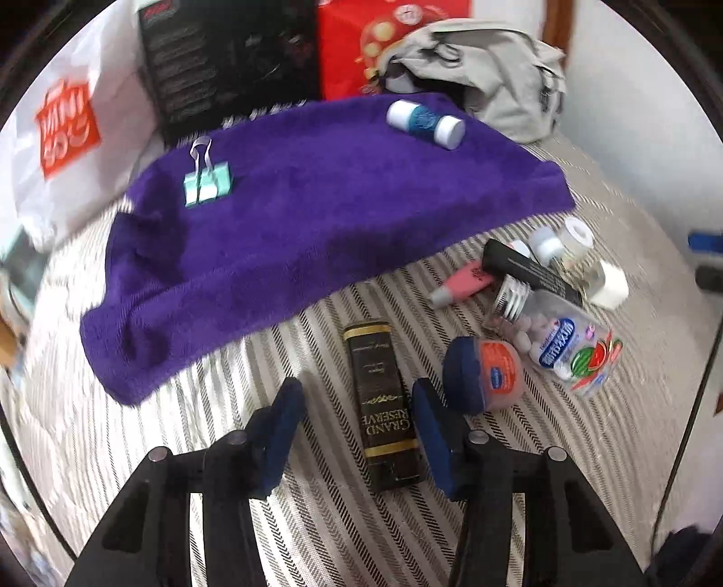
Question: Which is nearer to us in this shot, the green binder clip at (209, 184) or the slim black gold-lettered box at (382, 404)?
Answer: The slim black gold-lettered box.

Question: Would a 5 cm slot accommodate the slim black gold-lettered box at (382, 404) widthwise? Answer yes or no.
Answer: Yes.

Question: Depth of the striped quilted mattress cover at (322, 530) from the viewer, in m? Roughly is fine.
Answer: The striped quilted mattress cover at (322, 530) sits about 0.09 m away.

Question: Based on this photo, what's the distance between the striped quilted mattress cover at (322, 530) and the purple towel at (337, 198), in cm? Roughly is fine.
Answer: The distance is about 20 cm.

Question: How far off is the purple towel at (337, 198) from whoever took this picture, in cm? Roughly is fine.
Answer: Close to 19 cm.

